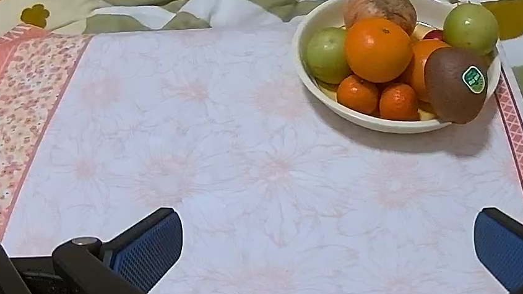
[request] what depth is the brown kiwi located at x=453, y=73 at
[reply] ~35.1 centimetres
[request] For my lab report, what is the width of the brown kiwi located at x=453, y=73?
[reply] ~4.9 centimetres
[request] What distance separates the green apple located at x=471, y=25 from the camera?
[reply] ~40.8 centimetres
